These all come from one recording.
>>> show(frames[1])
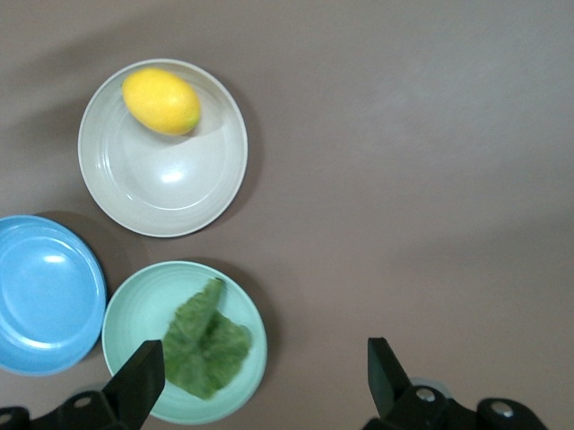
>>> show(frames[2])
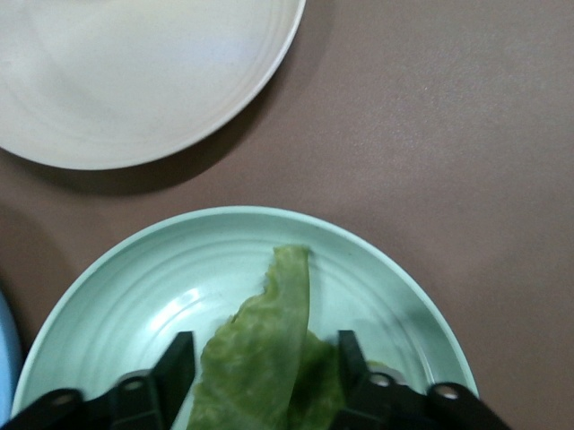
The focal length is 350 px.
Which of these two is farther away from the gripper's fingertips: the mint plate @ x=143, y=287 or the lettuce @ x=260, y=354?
The mint plate
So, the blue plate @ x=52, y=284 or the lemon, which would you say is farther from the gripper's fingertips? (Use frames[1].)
The blue plate
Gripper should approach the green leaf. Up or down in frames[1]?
Down
